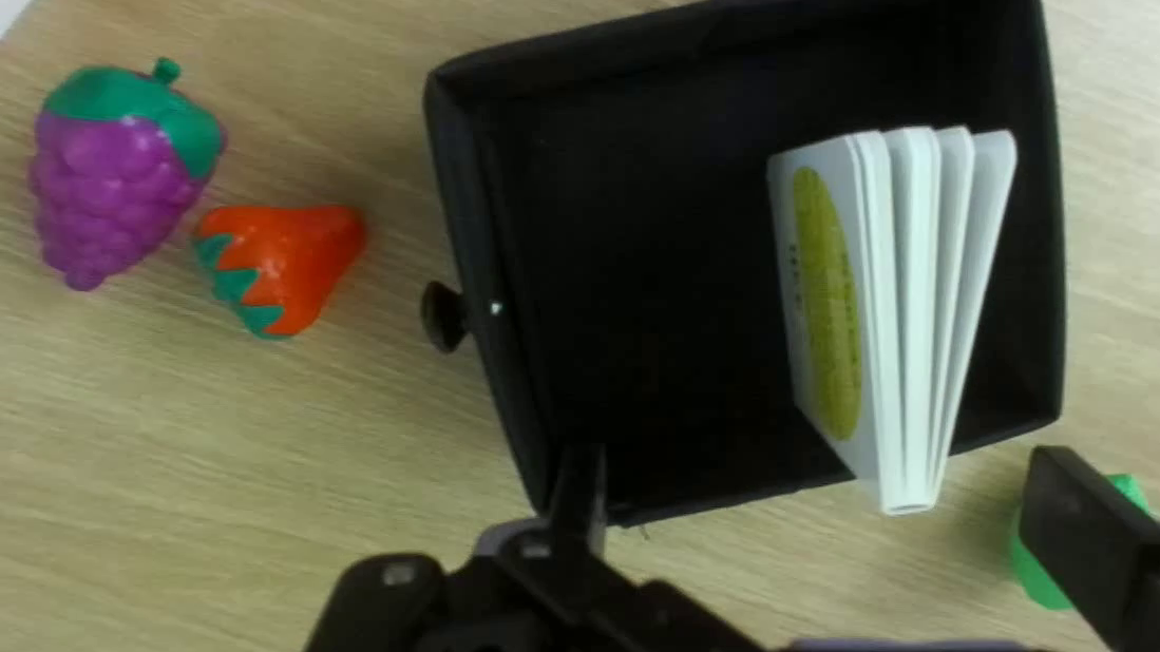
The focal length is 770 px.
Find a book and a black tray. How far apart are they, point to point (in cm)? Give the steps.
Book: at (889, 199), depth ≈ 17.6 cm
Black tray: at (607, 126), depth ≈ 26.9 cm
Offset in the image plane ≈ 8.6 cm
Depth offset = 26.9 - 17.6 = 9.3 cm
Distance = √(offset in the image plane² + depth offset²) = √(8.6² + 9.3²) = 12.7 cm
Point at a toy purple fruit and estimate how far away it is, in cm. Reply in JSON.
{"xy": [129, 139], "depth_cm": 22.5}
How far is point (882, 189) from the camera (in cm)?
17.5
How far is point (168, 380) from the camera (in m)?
0.288
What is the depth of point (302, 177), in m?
0.271
